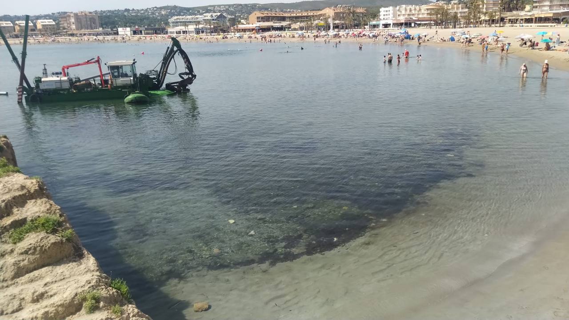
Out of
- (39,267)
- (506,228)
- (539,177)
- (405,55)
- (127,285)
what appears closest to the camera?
(39,267)

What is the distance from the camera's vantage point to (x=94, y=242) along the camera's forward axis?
1360 cm

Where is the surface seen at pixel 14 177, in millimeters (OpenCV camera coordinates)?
(-8238, 542, 12625)

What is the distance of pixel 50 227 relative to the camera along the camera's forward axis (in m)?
9.70

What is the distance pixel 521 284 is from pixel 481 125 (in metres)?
17.6

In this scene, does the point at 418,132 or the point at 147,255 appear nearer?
the point at 147,255

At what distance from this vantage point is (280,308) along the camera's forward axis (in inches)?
404

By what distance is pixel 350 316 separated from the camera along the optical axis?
989 cm

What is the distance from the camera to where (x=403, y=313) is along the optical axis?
991cm

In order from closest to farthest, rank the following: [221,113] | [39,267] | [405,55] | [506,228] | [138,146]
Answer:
1. [39,267]
2. [506,228]
3. [138,146]
4. [221,113]
5. [405,55]

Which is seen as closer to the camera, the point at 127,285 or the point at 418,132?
the point at 127,285

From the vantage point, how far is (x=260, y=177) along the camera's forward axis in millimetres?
18797

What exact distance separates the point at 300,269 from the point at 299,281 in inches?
23.2

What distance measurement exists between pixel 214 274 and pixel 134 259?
106 inches

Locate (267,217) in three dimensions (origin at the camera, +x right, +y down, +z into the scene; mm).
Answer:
(-620, 2078, 15023)

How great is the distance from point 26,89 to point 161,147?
26355mm

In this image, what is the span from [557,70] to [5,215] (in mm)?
54554

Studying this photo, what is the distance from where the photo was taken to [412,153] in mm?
21359

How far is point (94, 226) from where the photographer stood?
48.2ft

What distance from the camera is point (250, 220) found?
1478 cm

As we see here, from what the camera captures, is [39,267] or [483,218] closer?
[39,267]

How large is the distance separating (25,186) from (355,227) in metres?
10.1

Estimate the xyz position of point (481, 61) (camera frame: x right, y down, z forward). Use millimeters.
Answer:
(30022, -15028, 63125)
